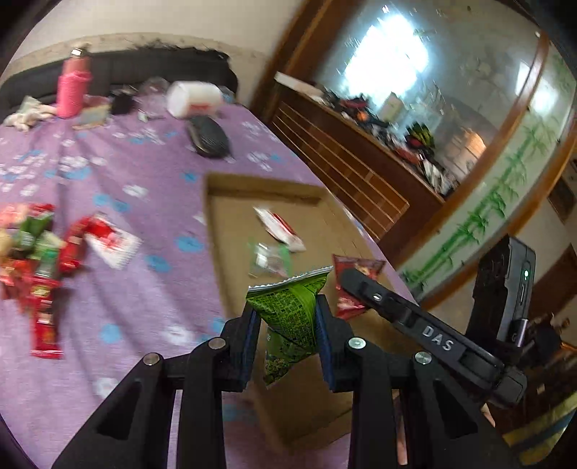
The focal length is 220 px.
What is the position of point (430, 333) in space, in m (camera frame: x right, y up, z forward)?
(0.081, -0.051, 0.097)

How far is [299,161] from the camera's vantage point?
1.531 ft

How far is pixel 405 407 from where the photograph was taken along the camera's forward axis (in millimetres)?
54

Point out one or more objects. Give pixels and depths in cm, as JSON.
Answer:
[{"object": "green snack bag", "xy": [288, 306], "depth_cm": 10.3}, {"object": "white-red packet", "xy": [279, 226], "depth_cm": 27.3}]

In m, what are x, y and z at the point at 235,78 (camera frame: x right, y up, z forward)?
(-0.370, 1.187, 1.246)

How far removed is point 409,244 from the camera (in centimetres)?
85.3

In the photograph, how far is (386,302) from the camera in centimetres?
14.2

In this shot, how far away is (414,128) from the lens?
29.86 inches

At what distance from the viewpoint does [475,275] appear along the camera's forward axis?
649 millimetres

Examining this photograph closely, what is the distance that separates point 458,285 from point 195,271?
3.213 ft

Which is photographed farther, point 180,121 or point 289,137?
point 289,137

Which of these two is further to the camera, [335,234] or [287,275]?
[335,234]

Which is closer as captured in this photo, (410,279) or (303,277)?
(303,277)

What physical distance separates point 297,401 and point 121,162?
1.222ft

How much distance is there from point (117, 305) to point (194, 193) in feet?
0.590

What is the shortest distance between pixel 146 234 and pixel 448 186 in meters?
0.952

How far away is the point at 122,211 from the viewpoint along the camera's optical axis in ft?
0.660

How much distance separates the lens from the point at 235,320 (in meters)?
0.097
